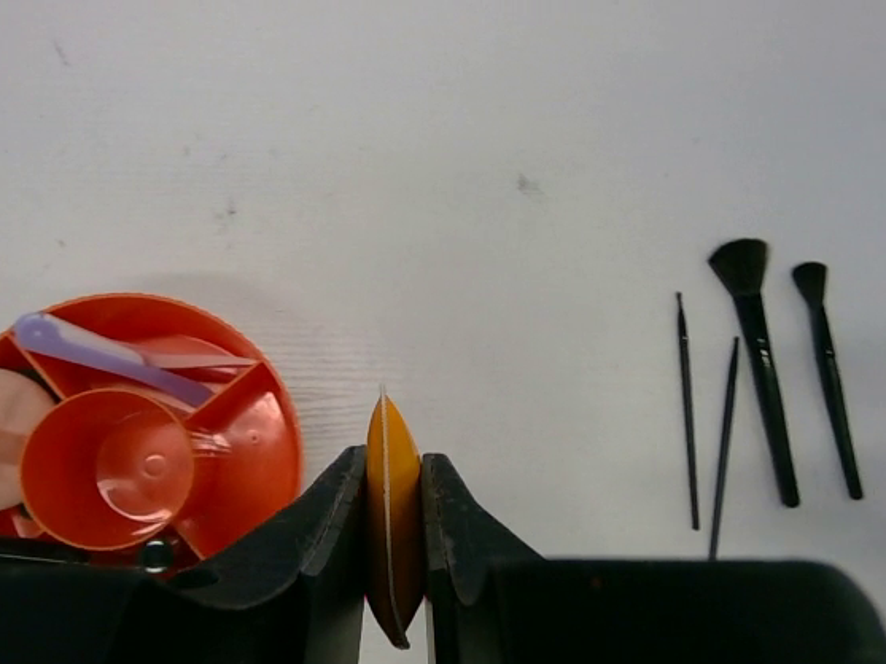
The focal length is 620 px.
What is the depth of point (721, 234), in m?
0.441
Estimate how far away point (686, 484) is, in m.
0.413
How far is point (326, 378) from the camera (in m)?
0.371
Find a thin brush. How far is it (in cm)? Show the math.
Position in the image: (812, 274)
Edges: (808, 262), (842, 468)
Span in the image = √((842 − 808)² + (468 − 262)²) = 209 px
Real span ≈ 15.0 cm
Depth = focal length × real span ÷ span in the image = 620 × 15.0 ÷ 209 = 44.5 cm
